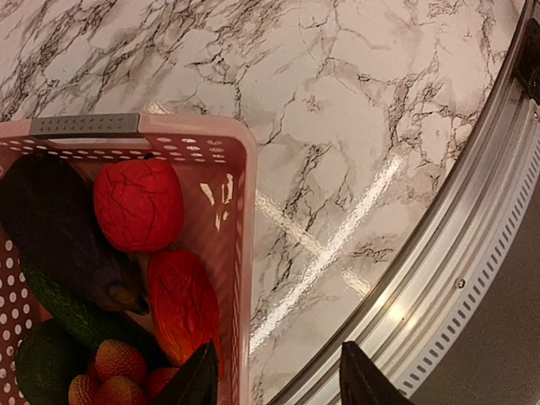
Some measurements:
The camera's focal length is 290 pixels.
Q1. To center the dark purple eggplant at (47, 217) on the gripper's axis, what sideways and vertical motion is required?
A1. left: 14.8 centimetres, up: 2.2 centimetres

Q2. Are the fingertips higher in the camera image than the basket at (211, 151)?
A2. no

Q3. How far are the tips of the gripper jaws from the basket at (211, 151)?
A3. 12.6 centimetres

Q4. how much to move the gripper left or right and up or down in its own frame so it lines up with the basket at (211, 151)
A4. left: 4.1 centimetres, up: 4.7 centimetres

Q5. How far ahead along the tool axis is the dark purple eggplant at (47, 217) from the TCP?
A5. 6.5 centimetres

